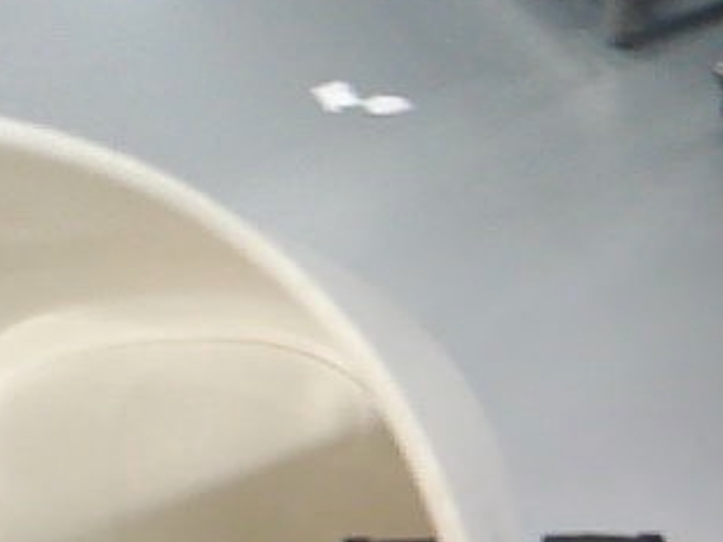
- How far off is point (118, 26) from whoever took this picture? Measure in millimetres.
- About 2033 millimetres.
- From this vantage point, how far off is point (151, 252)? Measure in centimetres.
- Its depth is about 17.3 centimetres.
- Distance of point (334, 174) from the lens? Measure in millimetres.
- 1672 millimetres from the camera.
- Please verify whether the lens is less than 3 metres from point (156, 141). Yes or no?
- Yes
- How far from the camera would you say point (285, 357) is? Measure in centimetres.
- Roughly 19.9 centimetres from the viewpoint.
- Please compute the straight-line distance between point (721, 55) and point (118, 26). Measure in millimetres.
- Approximately 997 millimetres.
